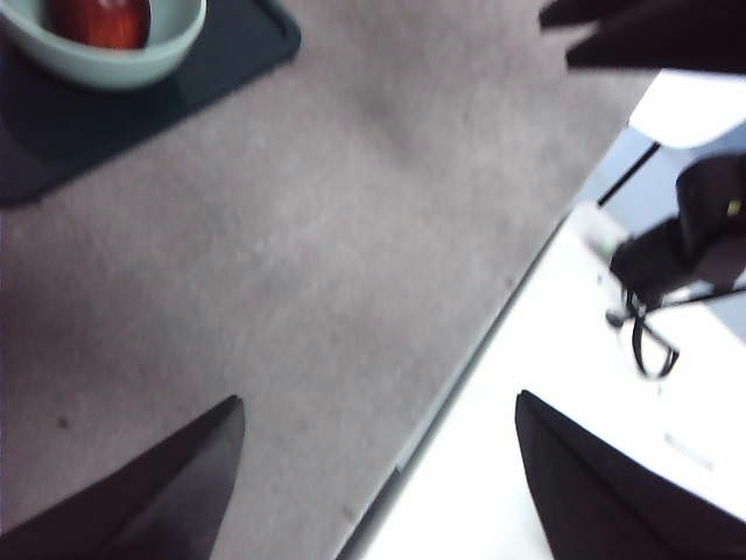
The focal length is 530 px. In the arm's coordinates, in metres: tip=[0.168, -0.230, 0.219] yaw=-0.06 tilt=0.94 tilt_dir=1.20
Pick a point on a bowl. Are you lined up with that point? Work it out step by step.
Bowl: at (177, 20)
Spot straight below the gripper: (241, 509)
Error right in the picture ~ -0.088 m
Error up in the picture ~ 0.288 m
Picture right, in the arm's axes = (cos(yaw), sin(yaw)) = (cos(-0.06), sin(-0.06)) = (0.998, -0.060)
Picture up, in the arm's axes = (-sin(yaw), cos(yaw)) = (0.060, 0.998)
Move = error right * picture right + error up * picture up = -0.088 * (0.998, -0.060) + 0.288 * (0.060, 0.998) = (-0.071, 0.293) m
Target = tip + move = (0.168, -0.230) + (-0.071, 0.293) = (0.097, 0.063) m
Length of the move = sqrt((-0.071)**2 + 0.293**2) = 0.301 m
Lined up (within 0.02 m)? 0.301 >= 0.02, so no
